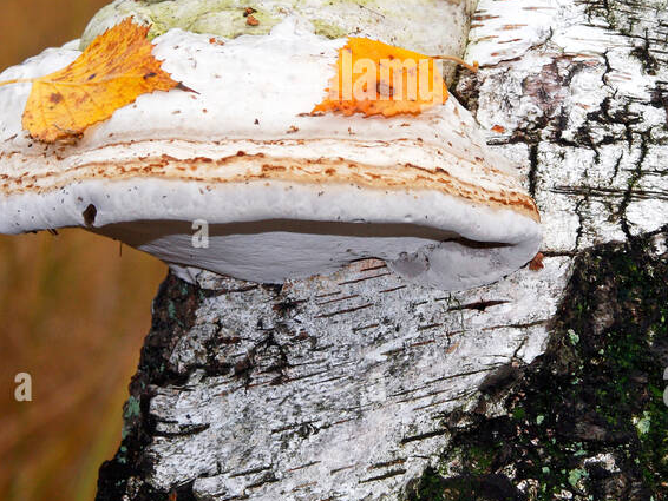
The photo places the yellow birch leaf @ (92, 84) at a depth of 0.36 m.
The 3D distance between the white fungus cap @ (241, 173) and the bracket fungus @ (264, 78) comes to 0.03 m.
